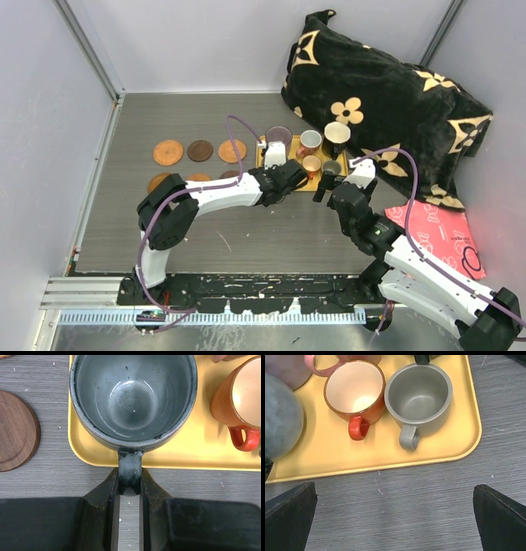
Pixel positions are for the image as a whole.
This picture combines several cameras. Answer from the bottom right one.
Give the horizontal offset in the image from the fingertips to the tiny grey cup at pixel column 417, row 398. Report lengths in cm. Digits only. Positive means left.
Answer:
-2.6
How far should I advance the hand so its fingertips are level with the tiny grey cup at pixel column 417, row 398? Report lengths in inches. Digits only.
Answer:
6.6
